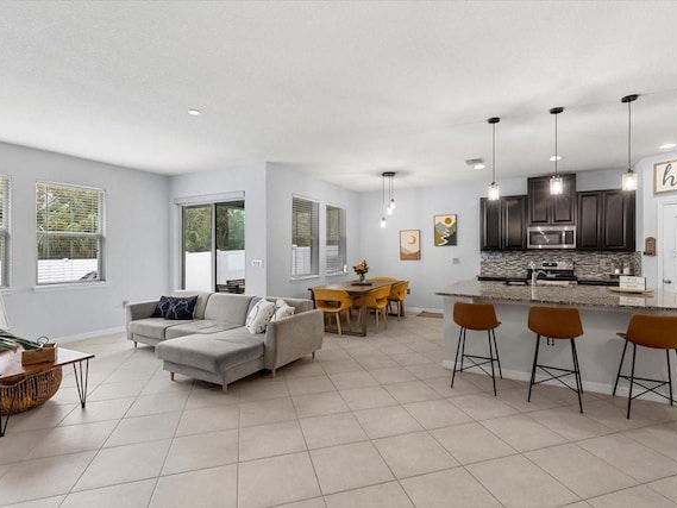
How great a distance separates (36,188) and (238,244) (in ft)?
9.22

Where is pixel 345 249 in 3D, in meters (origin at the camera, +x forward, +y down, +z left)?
(8.16, -0.11, -0.18)

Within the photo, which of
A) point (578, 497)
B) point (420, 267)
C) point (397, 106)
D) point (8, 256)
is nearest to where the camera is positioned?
point (578, 497)

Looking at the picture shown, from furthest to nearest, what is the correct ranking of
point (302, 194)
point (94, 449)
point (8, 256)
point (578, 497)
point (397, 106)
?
point (302, 194) > point (8, 256) > point (397, 106) > point (94, 449) > point (578, 497)

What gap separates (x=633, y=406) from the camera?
3.11 metres

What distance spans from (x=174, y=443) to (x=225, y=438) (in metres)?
0.35

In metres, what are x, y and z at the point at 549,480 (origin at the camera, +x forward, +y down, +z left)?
(2.13, 1.37, -1.28)

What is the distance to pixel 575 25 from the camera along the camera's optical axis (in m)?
2.17

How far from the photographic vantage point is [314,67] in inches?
108

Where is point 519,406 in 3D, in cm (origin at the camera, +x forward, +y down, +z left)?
(312, 135, -160)

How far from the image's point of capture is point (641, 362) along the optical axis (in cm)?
323

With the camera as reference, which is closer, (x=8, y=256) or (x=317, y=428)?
(x=317, y=428)

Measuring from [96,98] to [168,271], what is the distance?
3996mm

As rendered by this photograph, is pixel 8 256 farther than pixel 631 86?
Yes

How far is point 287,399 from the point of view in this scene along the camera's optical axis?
3.34m

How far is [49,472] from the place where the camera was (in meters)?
2.31

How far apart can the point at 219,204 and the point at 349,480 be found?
5.22m

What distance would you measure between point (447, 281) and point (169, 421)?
5940 mm

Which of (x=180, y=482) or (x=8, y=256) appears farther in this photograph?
(x=8, y=256)

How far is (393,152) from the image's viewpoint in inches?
200

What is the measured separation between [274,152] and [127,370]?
330 centimetres

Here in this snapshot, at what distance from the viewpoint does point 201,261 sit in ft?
21.6

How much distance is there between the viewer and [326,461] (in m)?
2.38
